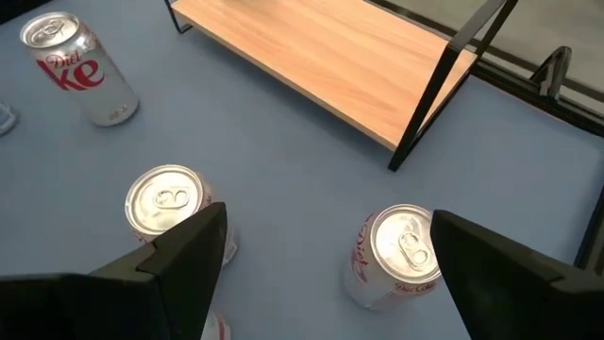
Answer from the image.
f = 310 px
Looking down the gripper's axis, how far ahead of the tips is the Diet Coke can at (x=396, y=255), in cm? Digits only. 7.5
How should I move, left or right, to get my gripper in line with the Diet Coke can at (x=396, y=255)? right
